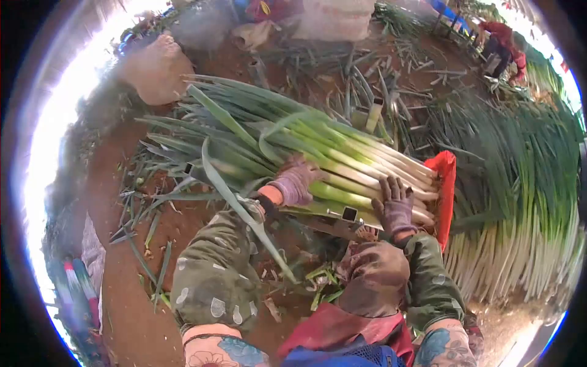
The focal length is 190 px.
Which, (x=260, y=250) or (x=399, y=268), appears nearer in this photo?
(x=399, y=268)

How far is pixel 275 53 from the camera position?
3.466 ft

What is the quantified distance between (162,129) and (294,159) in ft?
1.65

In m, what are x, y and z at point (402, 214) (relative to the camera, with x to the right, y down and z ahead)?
(0.245, 0.070, 0.431)

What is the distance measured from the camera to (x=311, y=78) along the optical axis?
0.98m

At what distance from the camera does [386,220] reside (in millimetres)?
435

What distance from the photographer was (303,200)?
0.40m

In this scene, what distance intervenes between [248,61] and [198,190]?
95.2 centimetres

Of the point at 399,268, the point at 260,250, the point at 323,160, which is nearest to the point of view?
the point at 399,268

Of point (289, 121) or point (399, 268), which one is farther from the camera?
point (289, 121)

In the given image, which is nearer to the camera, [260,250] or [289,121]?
[289,121]

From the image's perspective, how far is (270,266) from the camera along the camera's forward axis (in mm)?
727

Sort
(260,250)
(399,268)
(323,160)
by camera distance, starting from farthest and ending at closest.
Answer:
1. (260,250)
2. (323,160)
3. (399,268)

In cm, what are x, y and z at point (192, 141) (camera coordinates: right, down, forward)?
(-33.5, -13.3, 46.8)

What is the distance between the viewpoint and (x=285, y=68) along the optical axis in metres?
1.01

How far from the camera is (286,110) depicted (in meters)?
0.51

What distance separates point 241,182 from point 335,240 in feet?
1.46

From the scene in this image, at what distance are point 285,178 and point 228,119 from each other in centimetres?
24.0

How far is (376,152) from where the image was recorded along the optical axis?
514 mm

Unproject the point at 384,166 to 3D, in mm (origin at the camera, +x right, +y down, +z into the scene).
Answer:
(222, -58, 502)

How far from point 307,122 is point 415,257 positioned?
432mm

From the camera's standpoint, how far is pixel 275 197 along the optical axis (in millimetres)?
364

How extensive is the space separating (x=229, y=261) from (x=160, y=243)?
3.195 ft
